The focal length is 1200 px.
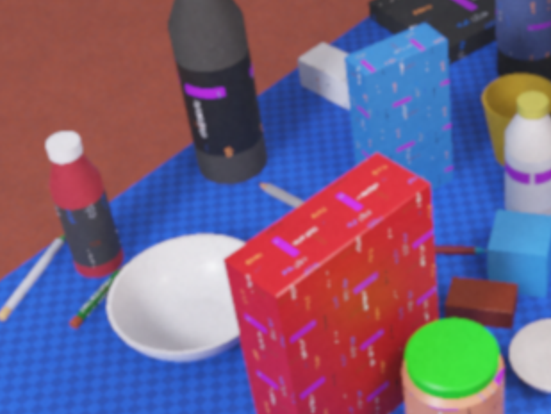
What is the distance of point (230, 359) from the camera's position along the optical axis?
1133 mm

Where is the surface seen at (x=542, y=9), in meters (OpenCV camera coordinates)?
(0.296, -0.220, 1.309)

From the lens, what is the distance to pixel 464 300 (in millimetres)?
1112

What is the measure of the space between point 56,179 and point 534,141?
0.454 meters

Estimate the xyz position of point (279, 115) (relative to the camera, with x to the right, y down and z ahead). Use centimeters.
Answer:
(0.4, -10.6, 139.9)

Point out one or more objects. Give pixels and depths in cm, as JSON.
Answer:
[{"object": "pen", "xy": [31, 279], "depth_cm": 123.7}, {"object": "box", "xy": [444, 6], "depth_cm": 147.8}]

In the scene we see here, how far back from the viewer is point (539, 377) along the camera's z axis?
105.9 cm

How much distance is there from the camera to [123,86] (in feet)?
8.684

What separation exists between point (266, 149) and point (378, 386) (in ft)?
1.340

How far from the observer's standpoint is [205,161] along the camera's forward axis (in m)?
1.308

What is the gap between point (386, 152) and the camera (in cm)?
120.0

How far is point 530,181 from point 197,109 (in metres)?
0.350

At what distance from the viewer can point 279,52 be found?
267.4cm

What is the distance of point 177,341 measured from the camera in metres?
1.153
